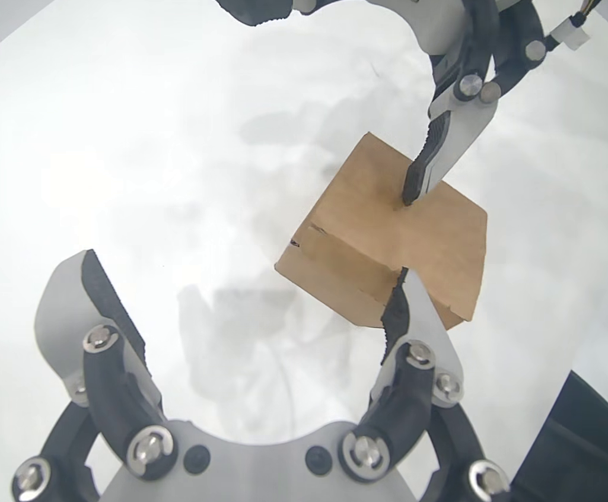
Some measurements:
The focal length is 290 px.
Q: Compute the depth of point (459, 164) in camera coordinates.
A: Approx. 27.5 centimetres.
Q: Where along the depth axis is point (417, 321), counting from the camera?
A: Approx. 9.3 centimetres.
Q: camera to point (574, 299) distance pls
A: Approx. 26.9 centimetres.
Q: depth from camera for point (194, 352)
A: Approx. 19.4 centimetres.
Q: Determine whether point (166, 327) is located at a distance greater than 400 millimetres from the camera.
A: No.
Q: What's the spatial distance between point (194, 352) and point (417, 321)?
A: Approx. 16.0 centimetres.
